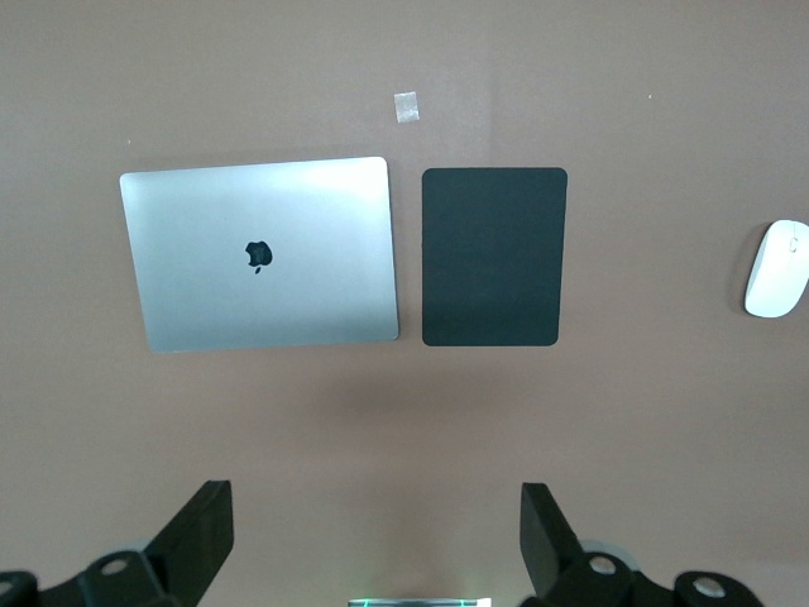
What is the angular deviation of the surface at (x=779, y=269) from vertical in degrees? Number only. 82
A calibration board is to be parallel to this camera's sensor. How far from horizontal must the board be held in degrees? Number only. 12
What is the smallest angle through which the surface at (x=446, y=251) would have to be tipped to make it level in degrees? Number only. 0
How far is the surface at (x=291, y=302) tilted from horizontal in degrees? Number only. 1
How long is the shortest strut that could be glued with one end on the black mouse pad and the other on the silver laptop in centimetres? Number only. 3.1
